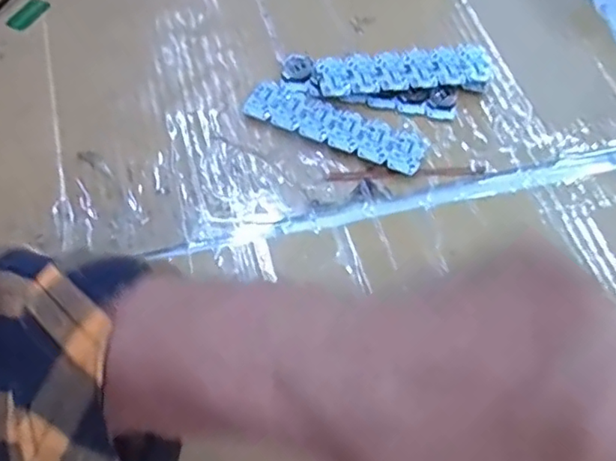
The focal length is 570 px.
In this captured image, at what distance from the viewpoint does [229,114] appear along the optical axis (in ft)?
1.131

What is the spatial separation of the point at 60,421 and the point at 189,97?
215 mm

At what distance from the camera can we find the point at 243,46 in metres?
0.369

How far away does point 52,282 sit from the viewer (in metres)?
0.201

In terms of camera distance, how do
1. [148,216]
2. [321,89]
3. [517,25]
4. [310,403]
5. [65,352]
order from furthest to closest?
[517,25]
[321,89]
[148,216]
[65,352]
[310,403]

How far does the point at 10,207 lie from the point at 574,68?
35.4cm

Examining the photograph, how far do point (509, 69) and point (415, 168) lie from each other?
103 millimetres

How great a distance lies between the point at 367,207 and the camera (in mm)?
318

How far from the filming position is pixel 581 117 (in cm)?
35.5

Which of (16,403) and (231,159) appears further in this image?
(231,159)

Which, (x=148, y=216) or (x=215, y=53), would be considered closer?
(x=148, y=216)

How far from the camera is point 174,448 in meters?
0.249

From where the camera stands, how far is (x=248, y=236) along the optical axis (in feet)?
1.011

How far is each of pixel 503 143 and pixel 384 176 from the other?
0.077 meters

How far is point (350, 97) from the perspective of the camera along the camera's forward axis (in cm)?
34.6

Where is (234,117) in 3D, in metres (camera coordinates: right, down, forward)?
(-0.044, -0.068, 0.344)

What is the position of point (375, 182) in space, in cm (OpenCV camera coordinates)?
(3.8, -2.7, 32.5)

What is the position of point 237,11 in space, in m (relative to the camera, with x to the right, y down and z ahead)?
(-0.046, -0.145, 0.380)

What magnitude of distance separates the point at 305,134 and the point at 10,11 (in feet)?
0.705

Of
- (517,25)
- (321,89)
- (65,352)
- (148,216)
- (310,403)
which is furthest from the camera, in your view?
(517,25)

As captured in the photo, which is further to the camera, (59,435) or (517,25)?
(517,25)

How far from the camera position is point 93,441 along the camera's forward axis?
0.185 metres

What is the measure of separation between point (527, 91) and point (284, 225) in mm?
179
